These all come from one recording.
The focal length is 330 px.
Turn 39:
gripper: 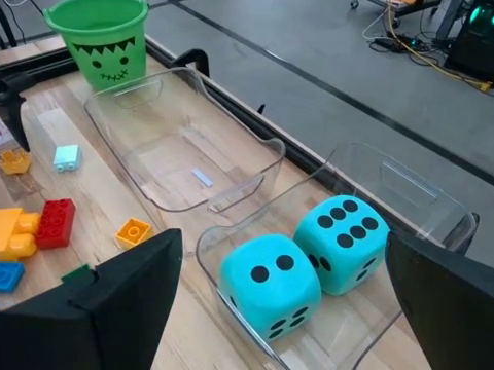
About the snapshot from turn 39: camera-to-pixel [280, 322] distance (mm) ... 308
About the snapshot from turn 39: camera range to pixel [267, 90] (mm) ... 2404
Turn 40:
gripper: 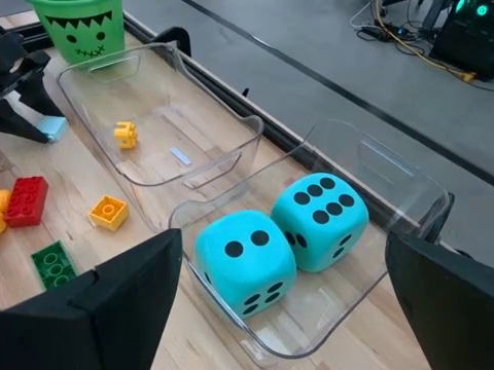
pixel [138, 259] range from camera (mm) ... 81
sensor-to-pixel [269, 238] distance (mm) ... 322
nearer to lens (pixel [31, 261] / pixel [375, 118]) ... pixel [31, 261]
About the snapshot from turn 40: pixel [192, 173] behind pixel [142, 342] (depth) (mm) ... 284
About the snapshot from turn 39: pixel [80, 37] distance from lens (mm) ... 545
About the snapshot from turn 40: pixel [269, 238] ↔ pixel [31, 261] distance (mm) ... 275
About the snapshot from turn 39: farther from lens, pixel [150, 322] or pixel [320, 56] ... pixel [320, 56]
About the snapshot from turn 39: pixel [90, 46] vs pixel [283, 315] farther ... pixel [90, 46]
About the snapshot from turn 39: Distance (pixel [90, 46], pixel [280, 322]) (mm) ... 525
